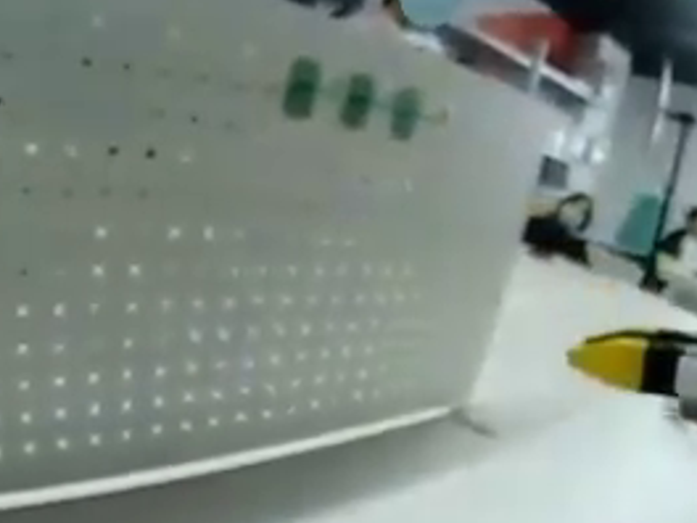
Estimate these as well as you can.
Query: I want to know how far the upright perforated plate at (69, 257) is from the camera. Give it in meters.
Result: 0.32 m
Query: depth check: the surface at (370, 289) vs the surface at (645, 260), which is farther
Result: the surface at (645, 260)
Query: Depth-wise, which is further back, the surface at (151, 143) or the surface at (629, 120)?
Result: the surface at (629, 120)
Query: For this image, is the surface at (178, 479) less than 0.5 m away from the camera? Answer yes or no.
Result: yes
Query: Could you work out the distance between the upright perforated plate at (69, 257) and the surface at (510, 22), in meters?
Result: 4.26 m
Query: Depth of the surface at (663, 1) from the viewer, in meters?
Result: 3.42 m
